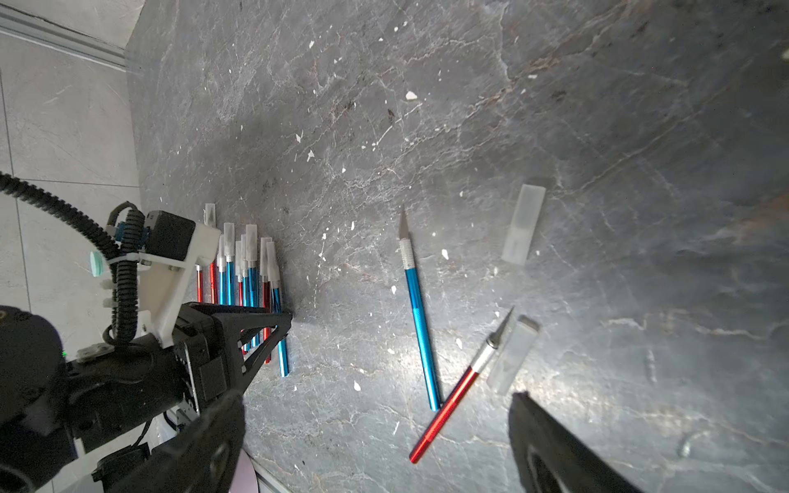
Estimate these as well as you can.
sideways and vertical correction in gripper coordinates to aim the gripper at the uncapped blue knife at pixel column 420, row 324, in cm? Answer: right 2.8 centimetres / down 4.7 centimetres
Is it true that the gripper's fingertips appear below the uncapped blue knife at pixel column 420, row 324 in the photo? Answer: yes
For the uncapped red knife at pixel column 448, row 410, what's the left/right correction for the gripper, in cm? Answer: right 4.6 centimetres
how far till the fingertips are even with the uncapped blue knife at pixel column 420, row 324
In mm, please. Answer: about 91 millimetres
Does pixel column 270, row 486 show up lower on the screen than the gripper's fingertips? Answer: yes
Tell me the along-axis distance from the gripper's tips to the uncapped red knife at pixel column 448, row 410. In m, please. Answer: about 0.061 metres
